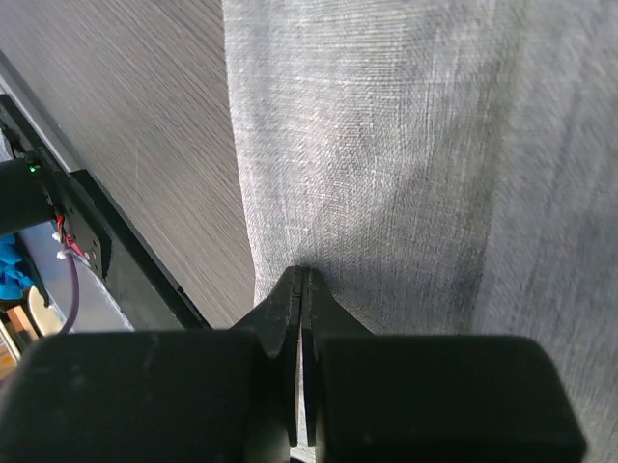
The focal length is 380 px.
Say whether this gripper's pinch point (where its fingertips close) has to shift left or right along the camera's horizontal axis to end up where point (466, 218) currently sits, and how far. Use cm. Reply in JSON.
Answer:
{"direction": "right", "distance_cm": 4.3}

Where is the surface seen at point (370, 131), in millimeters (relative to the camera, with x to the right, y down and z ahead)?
(16, -27, 104)

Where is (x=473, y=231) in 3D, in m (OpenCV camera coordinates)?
(0.042, 0.000, 0.098)

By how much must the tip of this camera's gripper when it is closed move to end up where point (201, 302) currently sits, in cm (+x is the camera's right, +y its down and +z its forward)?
(-6.7, 2.8, 9.3)

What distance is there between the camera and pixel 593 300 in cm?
8.6

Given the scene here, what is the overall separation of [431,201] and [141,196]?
0.654 ft

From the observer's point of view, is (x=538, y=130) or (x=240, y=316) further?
(x=240, y=316)

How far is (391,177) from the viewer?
10.5 cm

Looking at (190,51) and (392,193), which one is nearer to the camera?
(392,193)

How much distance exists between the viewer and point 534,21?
75 mm

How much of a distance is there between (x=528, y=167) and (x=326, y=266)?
69mm

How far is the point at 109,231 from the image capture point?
0.307m

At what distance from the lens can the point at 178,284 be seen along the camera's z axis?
0.280 m

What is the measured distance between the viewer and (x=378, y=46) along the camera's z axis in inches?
3.74

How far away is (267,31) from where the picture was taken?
0.368 feet

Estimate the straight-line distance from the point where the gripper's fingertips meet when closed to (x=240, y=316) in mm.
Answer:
80

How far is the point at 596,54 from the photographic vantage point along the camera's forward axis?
7.1 centimetres

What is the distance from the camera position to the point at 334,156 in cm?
11.3

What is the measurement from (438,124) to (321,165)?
0.038 metres

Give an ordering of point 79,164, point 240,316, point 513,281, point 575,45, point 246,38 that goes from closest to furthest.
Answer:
point 575,45 → point 513,281 → point 246,38 → point 240,316 → point 79,164

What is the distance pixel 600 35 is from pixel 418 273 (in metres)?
0.069

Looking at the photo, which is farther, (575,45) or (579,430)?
(575,45)

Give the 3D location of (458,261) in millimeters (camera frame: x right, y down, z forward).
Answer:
(41, 9, 104)

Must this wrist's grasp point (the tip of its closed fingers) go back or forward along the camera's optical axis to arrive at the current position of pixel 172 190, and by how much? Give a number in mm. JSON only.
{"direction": "forward", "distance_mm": 60}

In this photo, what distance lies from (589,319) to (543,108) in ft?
0.165

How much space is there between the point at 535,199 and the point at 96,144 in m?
0.272

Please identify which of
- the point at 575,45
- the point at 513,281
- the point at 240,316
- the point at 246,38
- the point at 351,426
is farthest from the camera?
the point at 240,316
